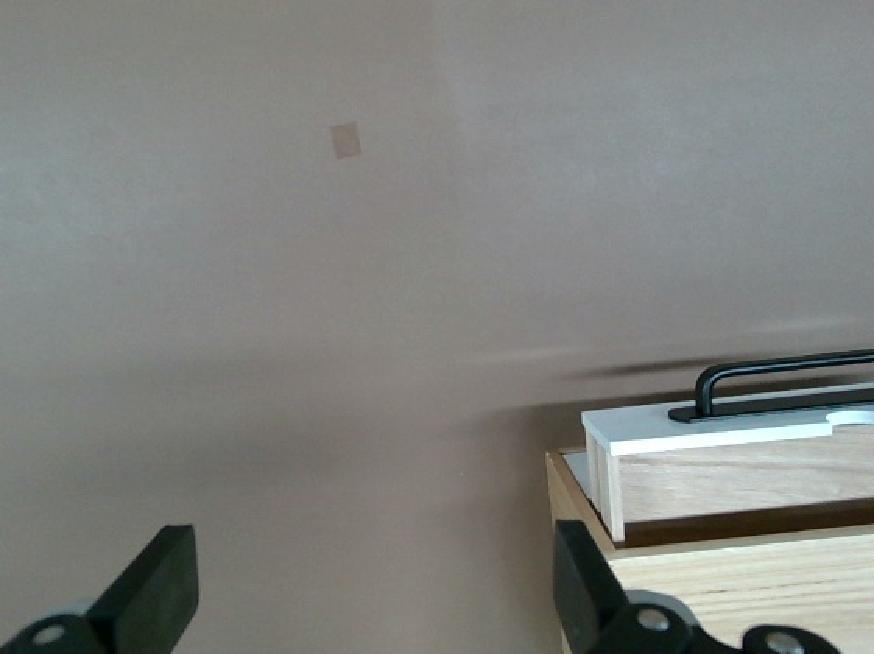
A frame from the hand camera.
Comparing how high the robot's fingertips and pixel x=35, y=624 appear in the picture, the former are higher.
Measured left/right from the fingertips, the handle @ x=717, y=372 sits 225 millimeters right.
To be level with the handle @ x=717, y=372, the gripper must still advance 264 millimeters.
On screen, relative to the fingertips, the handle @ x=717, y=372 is higher.
